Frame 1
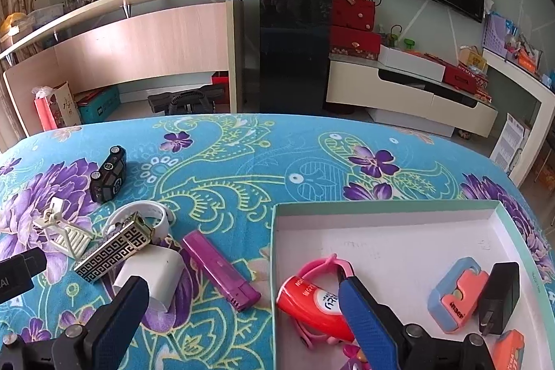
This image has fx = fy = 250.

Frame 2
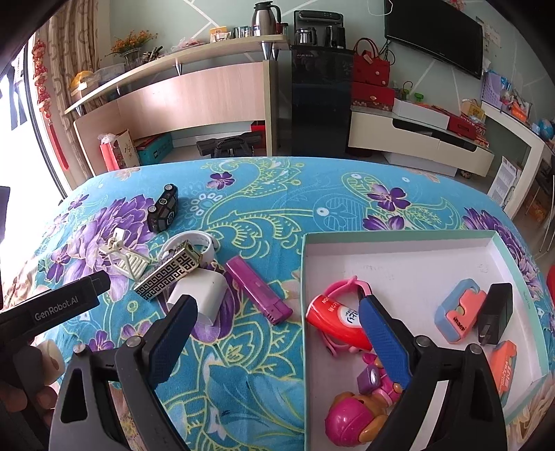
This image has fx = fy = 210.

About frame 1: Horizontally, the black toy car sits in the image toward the left.
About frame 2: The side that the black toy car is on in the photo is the left.
